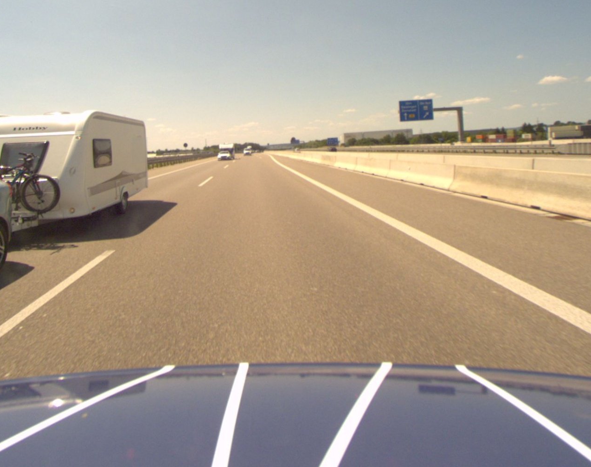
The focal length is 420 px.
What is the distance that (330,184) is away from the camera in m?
18.0

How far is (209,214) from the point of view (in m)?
10.6

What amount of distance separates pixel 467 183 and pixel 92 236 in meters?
10.2

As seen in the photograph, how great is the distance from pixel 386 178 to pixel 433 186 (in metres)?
4.88

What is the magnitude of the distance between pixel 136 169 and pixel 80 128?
367 cm

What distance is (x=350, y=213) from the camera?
1045 centimetres

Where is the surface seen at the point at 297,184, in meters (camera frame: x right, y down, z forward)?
(0.02, -2.12, 18.27)

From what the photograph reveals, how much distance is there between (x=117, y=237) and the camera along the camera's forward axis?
8.17 meters

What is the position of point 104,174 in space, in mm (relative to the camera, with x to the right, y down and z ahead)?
(-4218, -1254, 8775)

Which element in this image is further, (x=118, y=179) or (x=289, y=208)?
(x=289, y=208)

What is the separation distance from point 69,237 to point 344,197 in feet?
26.4

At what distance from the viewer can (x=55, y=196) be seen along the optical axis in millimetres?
7086

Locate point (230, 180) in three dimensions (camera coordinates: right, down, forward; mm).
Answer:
(-3369, -2672, 21238)

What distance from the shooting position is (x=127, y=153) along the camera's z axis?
10.5 meters

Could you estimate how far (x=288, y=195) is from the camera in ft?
46.8

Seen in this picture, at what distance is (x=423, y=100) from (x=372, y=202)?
73497 mm

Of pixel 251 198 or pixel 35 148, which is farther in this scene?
pixel 251 198

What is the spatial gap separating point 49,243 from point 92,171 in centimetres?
158

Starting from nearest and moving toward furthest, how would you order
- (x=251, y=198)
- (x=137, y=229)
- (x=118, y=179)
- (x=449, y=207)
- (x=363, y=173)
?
(x=137, y=229) < (x=118, y=179) < (x=449, y=207) < (x=251, y=198) < (x=363, y=173)

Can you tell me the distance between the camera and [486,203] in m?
11.7

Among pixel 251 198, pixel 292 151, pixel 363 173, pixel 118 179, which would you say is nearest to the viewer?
pixel 118 179

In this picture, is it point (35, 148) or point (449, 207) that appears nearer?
point (35, 148)

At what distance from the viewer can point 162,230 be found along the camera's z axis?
28.7ft
